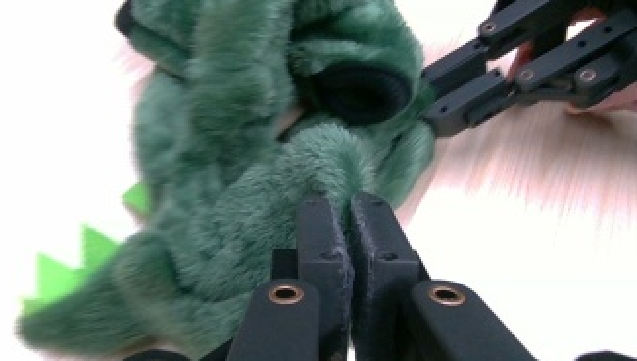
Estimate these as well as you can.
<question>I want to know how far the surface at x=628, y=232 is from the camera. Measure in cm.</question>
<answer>About 24.4 cm</answer>
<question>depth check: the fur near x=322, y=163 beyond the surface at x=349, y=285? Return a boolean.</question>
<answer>True</answer>
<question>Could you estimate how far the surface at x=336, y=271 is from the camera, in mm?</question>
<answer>About 80 mm</answer>
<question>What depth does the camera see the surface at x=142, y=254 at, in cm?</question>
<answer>About 15.1 cm</answer>
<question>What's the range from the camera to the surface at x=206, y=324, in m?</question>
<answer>About 0.145 m</answer>
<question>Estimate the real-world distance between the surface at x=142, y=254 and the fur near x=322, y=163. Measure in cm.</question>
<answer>About 7.3 cm</answer>
